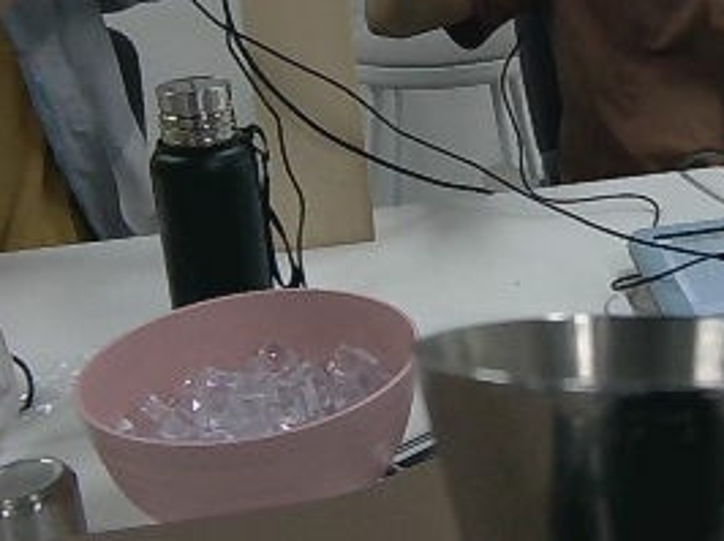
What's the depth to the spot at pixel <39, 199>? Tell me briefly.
It's about 137.0 cm away.
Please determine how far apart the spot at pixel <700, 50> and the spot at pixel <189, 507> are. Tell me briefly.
Just about 109.4 cm.
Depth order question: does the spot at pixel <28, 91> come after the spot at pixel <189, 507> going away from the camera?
yes
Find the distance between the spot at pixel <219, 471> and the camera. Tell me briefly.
Depth: 67.0 cm.
